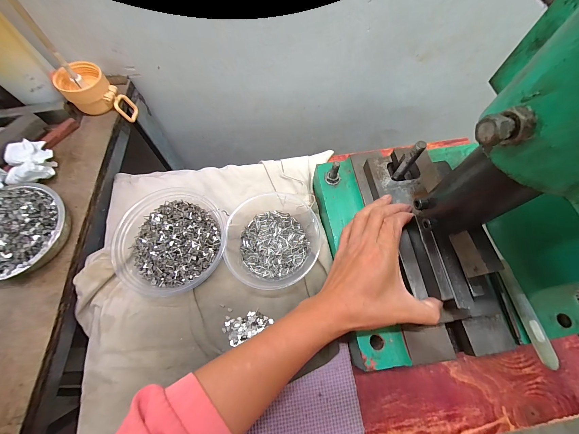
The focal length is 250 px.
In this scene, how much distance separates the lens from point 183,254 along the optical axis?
0.301m

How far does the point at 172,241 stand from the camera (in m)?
0.301

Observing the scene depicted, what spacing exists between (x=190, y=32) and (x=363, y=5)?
258 millimetres

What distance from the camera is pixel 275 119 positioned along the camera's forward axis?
539 millimetres

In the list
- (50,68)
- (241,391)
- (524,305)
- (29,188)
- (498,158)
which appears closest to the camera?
(498,158)

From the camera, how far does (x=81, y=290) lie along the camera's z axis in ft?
1.018

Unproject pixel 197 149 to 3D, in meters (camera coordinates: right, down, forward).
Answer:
(-0.234, -0.173, 0.626)

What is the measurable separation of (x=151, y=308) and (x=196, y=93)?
39.3cm

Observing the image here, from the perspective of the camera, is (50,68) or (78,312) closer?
(78,312)

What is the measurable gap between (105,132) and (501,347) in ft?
1.934

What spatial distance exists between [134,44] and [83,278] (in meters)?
0.354

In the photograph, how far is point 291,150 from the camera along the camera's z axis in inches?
24.67

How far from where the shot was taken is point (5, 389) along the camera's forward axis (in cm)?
26.1

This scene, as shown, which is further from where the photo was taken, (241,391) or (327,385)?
(327,385)

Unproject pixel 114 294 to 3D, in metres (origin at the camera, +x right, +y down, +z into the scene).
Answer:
(-0.230, 0.102, 0.323)

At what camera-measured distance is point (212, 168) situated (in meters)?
0.402

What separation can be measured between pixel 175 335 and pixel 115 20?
441 mm

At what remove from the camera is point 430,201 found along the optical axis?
0.745 ft

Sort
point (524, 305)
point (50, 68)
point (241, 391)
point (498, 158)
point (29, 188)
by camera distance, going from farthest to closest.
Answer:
point (50, 68), point (29, 188), point (524, 305), point (241, 391), point (498, 158)

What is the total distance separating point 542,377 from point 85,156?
26.63 inches

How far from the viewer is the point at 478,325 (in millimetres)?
255

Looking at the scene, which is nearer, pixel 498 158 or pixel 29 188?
pixel 498 158

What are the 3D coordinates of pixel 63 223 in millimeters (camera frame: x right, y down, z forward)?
(-286, 8, 311)
